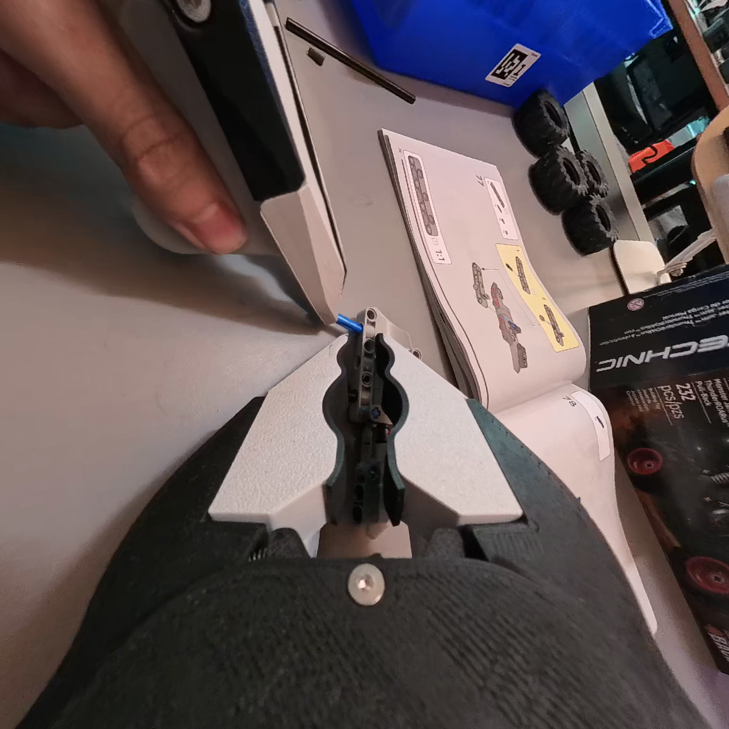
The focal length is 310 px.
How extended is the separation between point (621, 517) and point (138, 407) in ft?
1.07

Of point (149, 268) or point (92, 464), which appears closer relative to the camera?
point (92, 464)

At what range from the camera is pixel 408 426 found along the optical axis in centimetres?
8.5

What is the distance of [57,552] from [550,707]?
0.12m

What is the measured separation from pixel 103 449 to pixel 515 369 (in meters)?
0.20

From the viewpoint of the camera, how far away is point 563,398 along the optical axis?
0.23 m

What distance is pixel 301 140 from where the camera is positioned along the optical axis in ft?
0.29

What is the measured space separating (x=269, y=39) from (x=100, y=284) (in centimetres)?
9.3

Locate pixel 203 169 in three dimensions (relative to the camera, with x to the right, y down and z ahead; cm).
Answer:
(-4.3, -5.2, 8.4)

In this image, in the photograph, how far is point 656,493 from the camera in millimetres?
252

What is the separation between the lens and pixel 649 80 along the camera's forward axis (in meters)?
1.40

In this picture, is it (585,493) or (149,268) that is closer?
(149,268)

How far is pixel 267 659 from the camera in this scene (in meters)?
0.04

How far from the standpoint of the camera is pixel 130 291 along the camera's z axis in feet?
0.38

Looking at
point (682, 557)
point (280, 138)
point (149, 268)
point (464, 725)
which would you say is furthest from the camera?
point (682, 557)

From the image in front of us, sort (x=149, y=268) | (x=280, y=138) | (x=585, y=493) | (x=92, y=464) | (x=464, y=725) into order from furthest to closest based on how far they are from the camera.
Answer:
1. (x=585, y=493)
2. (x=149, y=268)
3. (x=92, y=464)
4. (x=280, y=138)
5. (x=464, y=725)

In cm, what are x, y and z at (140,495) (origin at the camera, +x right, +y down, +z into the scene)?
(-7.3, 4.3, 10.3)

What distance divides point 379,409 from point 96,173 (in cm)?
14.2

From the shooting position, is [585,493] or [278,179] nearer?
[278,179]

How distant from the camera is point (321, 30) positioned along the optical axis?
20.1cm

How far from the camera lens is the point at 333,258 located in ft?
0.38

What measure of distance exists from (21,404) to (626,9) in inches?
17.54

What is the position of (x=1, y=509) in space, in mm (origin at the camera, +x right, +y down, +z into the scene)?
(-101, 40, 87)
